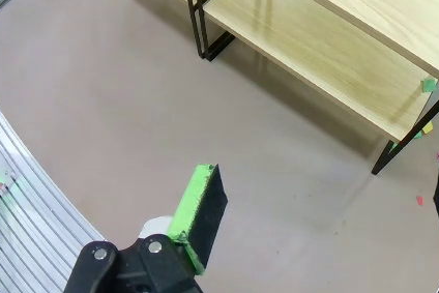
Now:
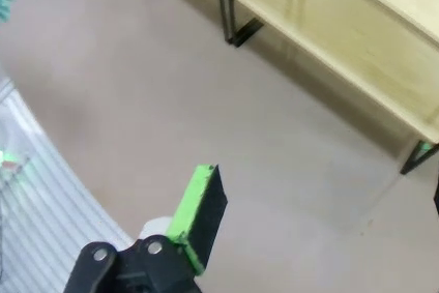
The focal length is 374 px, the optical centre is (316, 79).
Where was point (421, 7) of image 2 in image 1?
[378, 11]
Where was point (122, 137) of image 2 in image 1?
[104, 152]
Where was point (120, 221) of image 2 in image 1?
[106, 233]
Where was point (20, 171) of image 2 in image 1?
[6, 192]
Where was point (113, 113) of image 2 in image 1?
[95, 129]
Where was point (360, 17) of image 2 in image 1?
[326, 25]
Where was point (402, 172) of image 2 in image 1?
[373, 172]
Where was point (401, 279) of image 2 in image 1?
[382, 276]
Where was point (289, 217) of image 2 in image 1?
[268, 222]
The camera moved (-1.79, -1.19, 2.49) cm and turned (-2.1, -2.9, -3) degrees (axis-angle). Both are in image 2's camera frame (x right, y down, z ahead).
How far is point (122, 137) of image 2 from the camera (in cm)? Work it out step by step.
Same point in image 1: (104, 152)
Lens distortion: too large to triangulate
Depth ≈ 60.8 cm
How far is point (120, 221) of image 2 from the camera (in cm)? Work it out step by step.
Same point in image 1: (106, 233)
Lens distortion: too large to triangulate
Depth ≈ 54.0 cm
